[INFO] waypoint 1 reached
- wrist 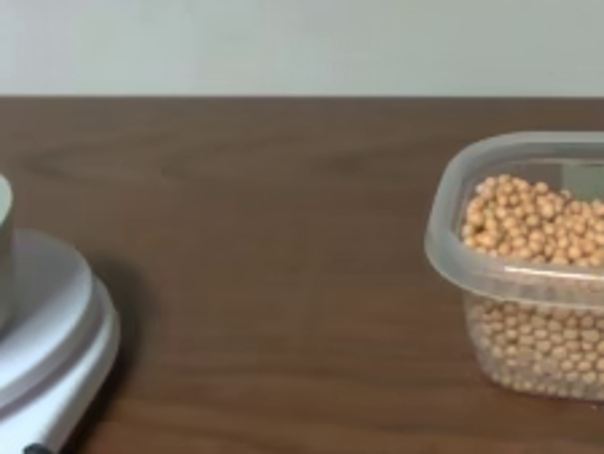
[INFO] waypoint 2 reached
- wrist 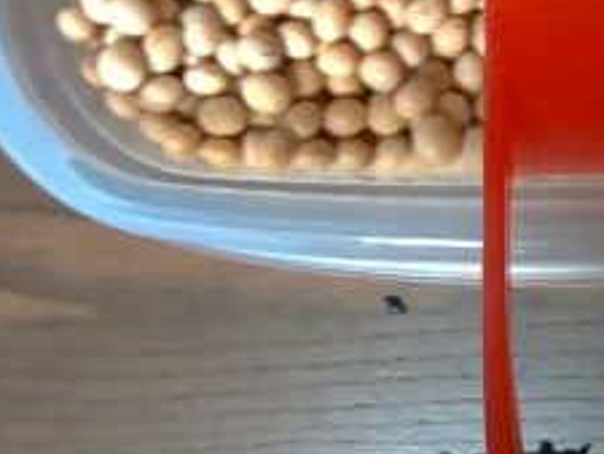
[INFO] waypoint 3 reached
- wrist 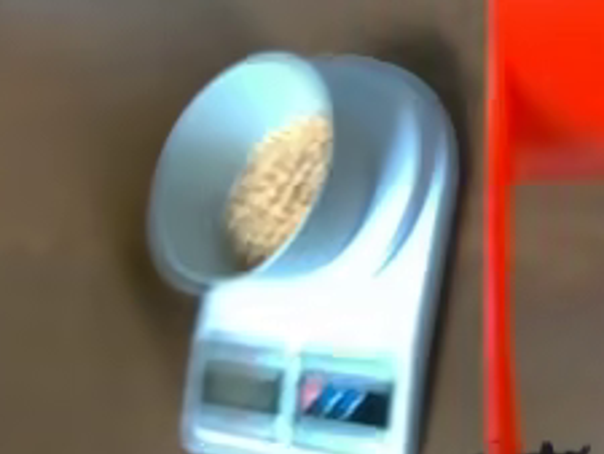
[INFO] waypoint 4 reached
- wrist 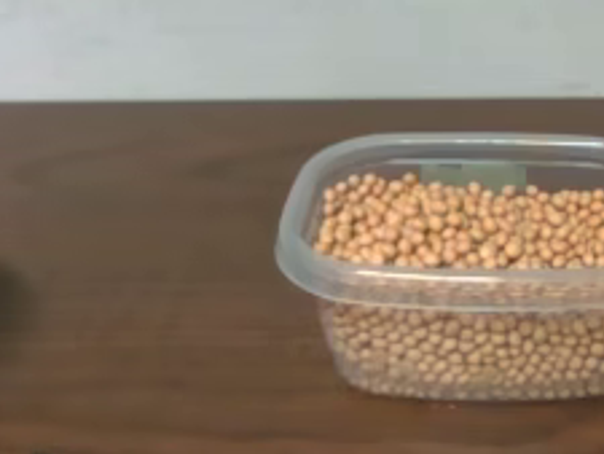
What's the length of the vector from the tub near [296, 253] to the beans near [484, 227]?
~90 mm.
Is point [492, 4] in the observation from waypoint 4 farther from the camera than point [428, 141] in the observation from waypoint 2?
Yes.
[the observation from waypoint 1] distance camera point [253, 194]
~520 mm.
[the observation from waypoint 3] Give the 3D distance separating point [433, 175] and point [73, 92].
~395 mm.
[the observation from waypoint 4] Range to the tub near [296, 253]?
~325 mm.
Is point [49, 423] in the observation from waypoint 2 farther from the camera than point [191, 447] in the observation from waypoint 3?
No.
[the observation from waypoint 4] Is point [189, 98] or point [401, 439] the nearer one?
Point [401, 439].
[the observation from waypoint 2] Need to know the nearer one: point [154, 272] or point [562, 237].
Point [562, 237].
